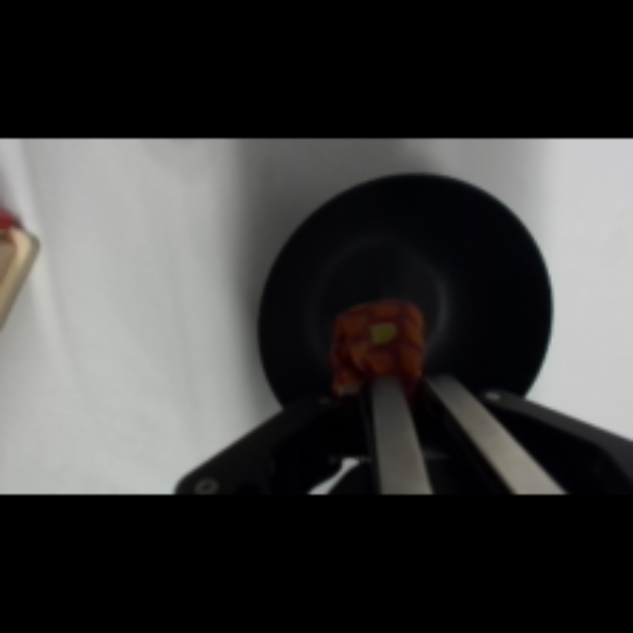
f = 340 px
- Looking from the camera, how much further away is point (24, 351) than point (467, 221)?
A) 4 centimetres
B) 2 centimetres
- A) 4 centimetres
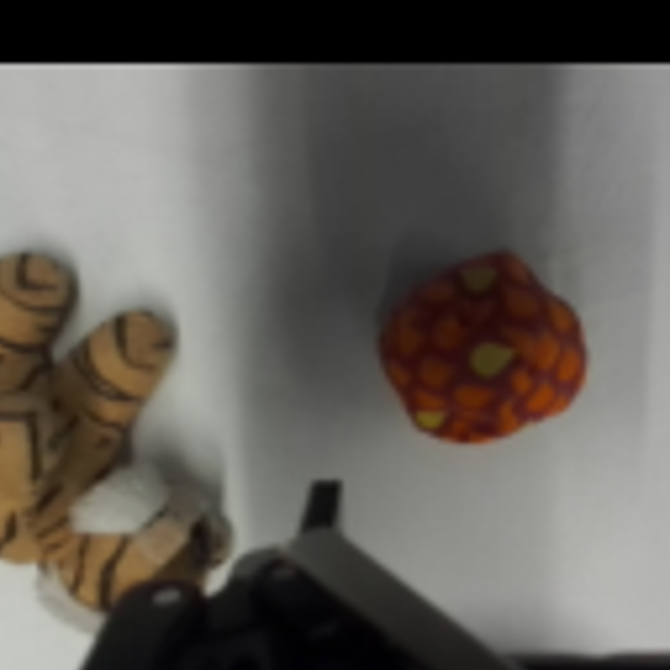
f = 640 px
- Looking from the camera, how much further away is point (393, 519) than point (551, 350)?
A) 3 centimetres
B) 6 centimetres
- B) 6 centimetres
